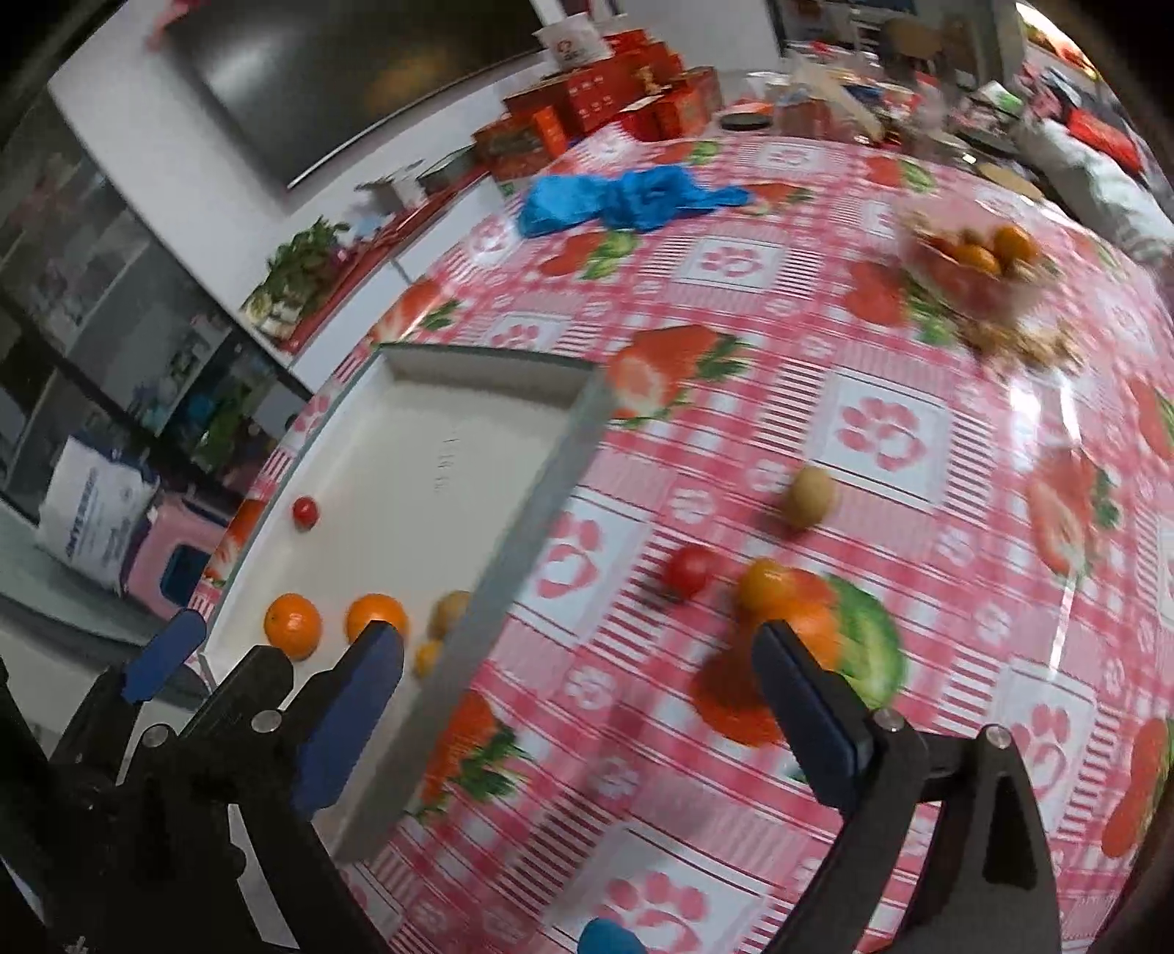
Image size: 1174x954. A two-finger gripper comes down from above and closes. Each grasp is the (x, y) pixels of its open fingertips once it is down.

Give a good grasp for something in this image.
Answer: [[684, 639], [686, 523]]

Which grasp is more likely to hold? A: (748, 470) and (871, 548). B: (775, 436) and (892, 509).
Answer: A

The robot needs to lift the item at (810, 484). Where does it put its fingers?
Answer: [[761, 496], [854, 519]]

